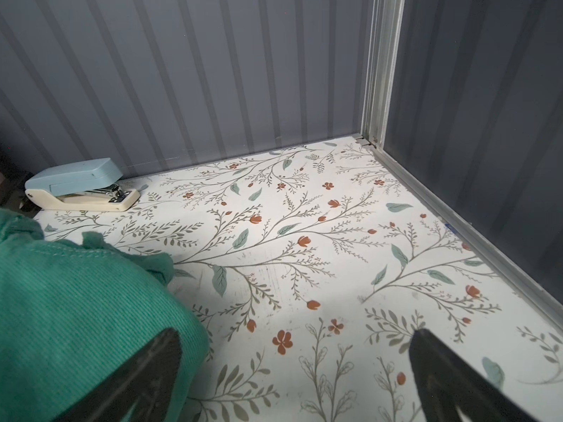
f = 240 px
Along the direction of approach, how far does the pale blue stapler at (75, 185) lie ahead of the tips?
24.1 centimetres.
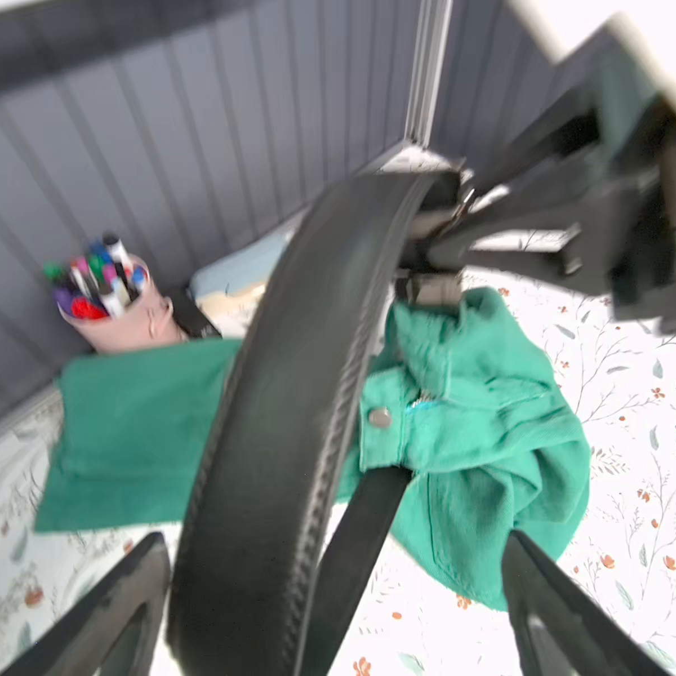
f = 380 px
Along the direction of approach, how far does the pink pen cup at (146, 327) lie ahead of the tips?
31.6 centimetres.
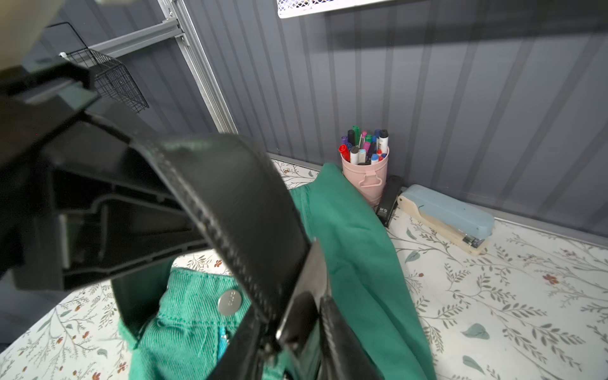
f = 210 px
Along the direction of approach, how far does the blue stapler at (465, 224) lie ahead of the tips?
22.1 centimetres.
